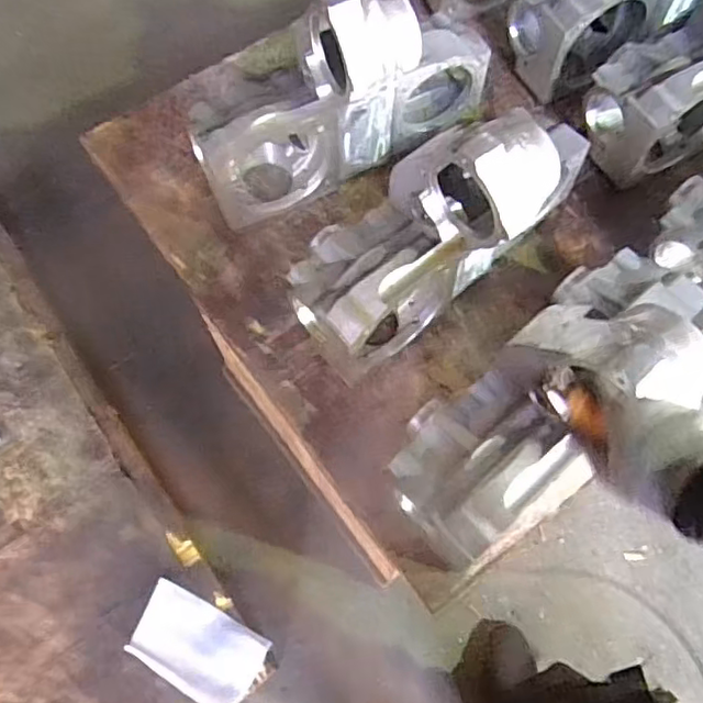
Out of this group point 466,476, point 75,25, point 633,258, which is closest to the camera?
point 466,476

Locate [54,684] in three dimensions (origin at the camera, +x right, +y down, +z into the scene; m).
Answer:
(-0.535, 0.600, 1.243)

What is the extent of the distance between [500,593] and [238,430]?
25.93 inches

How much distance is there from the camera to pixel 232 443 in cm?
154.9

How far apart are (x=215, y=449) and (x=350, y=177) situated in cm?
72.0

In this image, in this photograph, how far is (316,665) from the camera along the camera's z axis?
136.3 cm

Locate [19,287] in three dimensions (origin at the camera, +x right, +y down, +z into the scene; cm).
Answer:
(-75.6, -14.6, 156.6)

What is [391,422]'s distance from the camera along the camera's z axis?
39.18 inches

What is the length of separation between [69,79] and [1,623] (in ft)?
4.790

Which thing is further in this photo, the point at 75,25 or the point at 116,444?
the point at 75,25

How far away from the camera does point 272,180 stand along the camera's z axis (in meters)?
1.157

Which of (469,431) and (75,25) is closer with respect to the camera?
(469,431)

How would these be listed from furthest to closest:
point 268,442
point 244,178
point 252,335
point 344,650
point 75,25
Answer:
point 75,25 → point 268,442 → point 344,650 → point 244,178 → point 252,335

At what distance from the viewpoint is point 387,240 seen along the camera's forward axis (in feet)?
3.127

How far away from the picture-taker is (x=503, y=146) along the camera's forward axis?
748 mm

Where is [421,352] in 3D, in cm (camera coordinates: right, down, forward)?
(10.4, 0.1, 102.5)

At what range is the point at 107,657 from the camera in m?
1.256

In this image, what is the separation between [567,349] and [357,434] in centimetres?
36.4

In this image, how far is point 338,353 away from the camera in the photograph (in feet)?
3.176

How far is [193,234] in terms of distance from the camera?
3.667 ft

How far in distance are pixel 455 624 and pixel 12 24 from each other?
83.08 inches

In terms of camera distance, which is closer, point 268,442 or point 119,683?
point 119,683

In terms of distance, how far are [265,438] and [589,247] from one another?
2.629 feet
